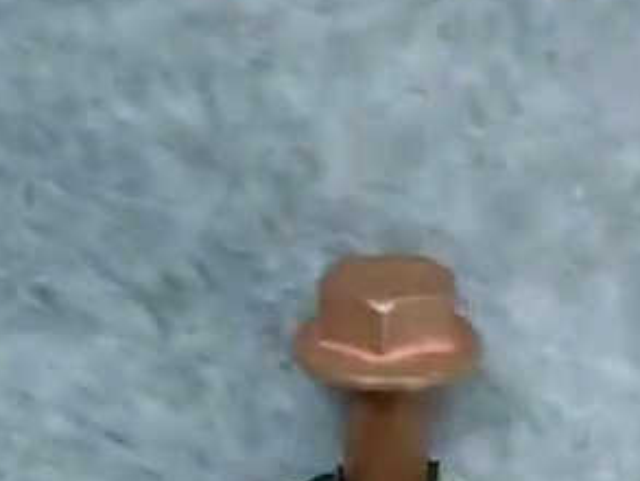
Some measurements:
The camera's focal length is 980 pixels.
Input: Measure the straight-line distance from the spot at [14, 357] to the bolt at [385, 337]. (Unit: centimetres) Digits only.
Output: 4.6
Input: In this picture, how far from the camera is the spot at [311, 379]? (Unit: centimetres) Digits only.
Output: 11.2
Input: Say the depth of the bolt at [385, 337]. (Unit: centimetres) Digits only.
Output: 9.6
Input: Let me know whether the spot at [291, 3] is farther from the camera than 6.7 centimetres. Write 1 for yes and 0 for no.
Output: 1
